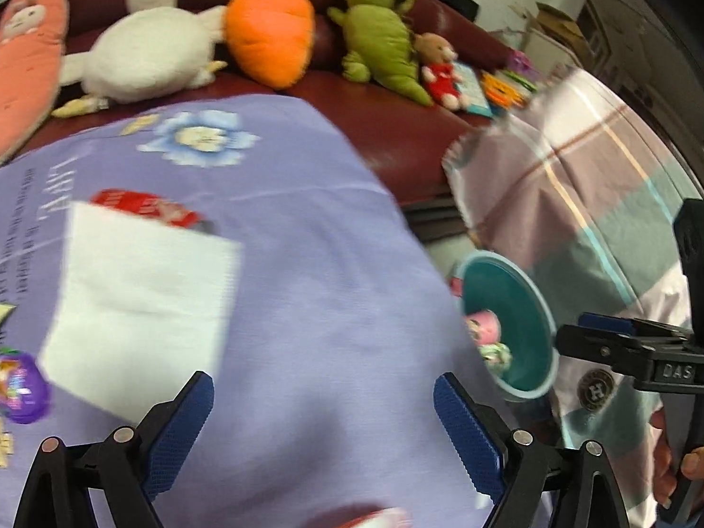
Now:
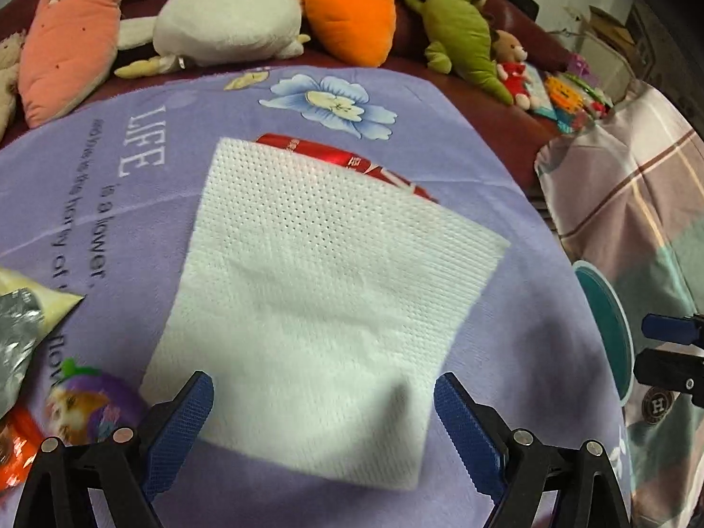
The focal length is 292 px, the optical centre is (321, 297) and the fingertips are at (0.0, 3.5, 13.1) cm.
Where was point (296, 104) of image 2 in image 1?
[167, 144]
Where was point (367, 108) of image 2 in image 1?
[234, 136]
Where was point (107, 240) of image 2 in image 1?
[29, 267]
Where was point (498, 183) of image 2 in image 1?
[346, 185]
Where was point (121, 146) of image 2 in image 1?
[43, 194]
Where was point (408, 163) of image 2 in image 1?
[245, 183]
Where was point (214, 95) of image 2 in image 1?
[111, 142]
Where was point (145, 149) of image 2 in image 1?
[58, 196]
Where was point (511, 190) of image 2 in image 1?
[363, 190]
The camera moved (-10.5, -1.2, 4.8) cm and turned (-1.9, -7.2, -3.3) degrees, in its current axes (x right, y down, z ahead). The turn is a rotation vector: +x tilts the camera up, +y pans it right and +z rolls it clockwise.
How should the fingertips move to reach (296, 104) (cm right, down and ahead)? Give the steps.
In image 1: (167, 144)
Lens distortion: too large to triangulate
Depth: about 22.5 cm
Right of the camera: about -2.3 cm
Down from the camera: about -17.8 cm
From the fingertips = (right, down, depth) - fingertips = (-2.3, -17.8, 22.5) - (0.0, 3.5, 13.1) = (-2.3, -21.3, 9.4) cm
Between the fingers? no
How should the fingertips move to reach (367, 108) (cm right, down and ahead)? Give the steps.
In image 1: (234, 136)
Lens distortion: too large to triangulate
Depth: about 25.2 cm
Right of the camera: about 4.7 cm
Down from the camera: about -19.5 cm
From the fingertips = (right, down, depth) - fingertips = (4.7, -19.5, 25.2) - (0.0, 3.5, 13.1) = (4.7, -23.0, 12.1) cm
Between the fingers? no
